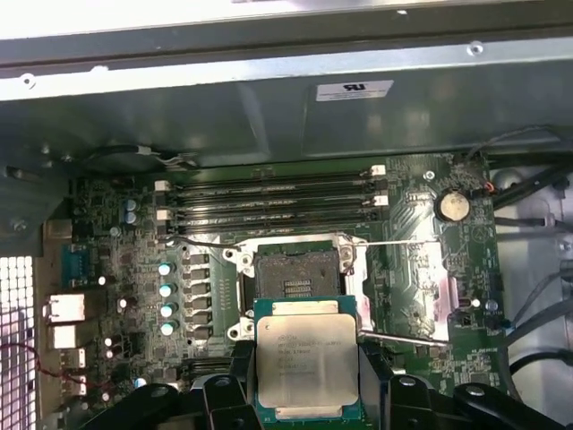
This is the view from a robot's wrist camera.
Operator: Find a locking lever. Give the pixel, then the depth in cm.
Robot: (403, 339), 22.8 cm
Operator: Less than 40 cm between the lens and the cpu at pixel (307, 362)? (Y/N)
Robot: Y.
